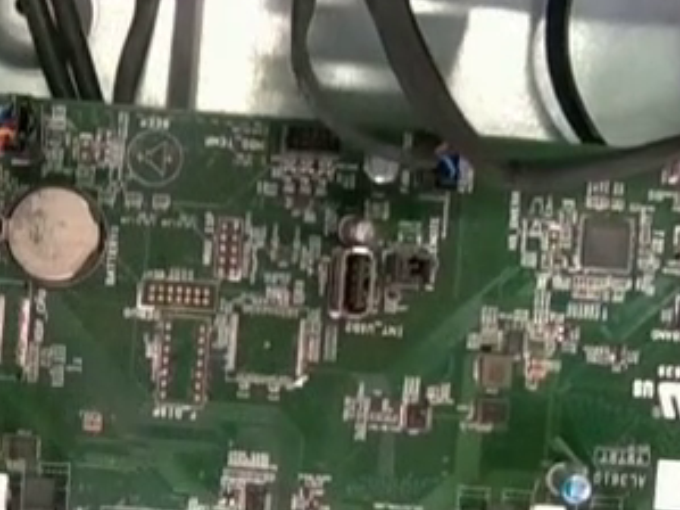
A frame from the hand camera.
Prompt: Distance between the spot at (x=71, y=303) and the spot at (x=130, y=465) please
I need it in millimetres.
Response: 38 mm

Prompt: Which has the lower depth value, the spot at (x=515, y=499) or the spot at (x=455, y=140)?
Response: the spot at (x=455, y=140)

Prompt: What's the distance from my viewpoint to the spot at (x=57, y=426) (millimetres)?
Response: 192 mm

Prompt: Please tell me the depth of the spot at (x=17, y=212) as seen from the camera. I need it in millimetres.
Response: 187 mm

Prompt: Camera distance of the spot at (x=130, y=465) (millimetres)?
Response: 194 mm

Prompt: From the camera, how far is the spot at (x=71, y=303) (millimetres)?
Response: 194 mm

